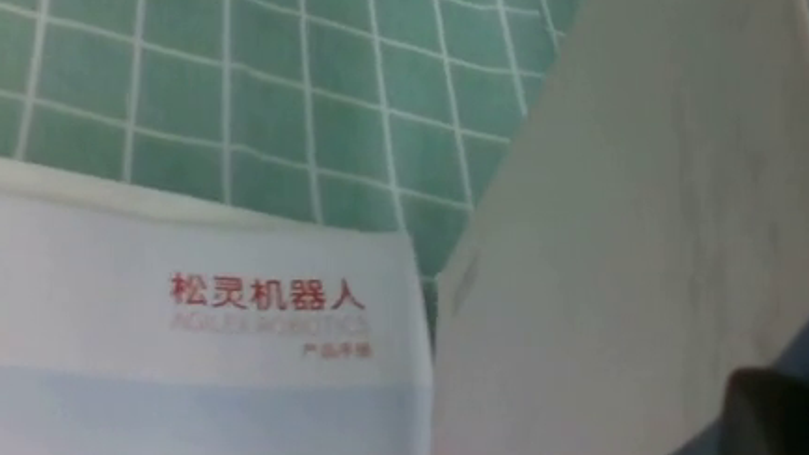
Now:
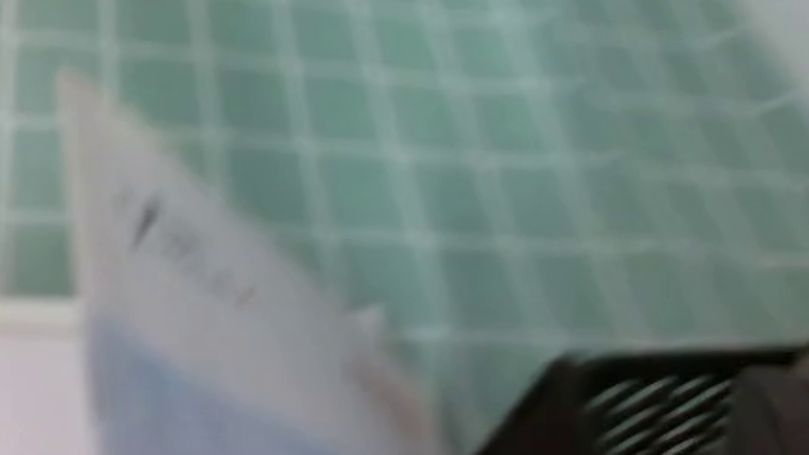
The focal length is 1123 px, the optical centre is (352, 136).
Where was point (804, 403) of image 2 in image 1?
on the gripper
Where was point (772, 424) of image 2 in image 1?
on the gripper
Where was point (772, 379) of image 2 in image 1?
on the gripper
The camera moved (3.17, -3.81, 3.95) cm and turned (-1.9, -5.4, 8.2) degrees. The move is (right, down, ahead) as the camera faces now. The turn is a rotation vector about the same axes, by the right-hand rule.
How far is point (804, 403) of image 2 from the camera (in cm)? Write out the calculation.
Match in image 1: it moves with the camera, so can't triangulate
Depth by eye ≈ 10.3 cm
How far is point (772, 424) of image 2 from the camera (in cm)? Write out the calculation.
Match in image 1: it moves with the camera, so can't triangulate
Depth by eye ≈ 10.0 cm
